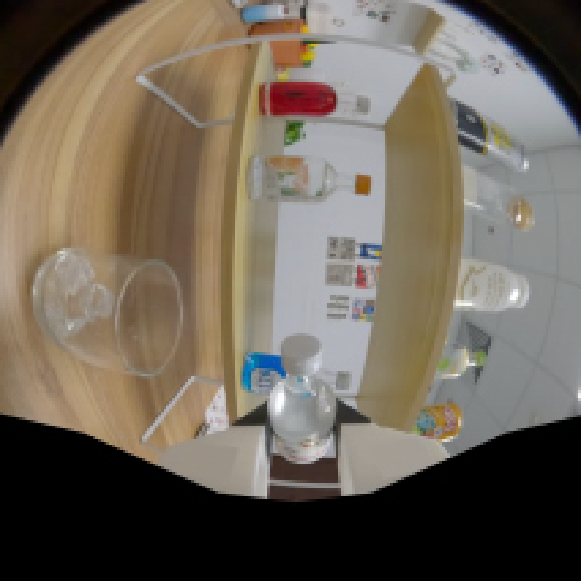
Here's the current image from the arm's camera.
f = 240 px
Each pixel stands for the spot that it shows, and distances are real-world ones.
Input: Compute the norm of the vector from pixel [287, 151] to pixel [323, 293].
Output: Approximately 50.3 inches.
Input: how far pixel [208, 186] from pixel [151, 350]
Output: Approximately 15.4 inches.
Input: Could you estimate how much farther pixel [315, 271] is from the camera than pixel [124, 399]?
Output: Approximately 70.4 inches.
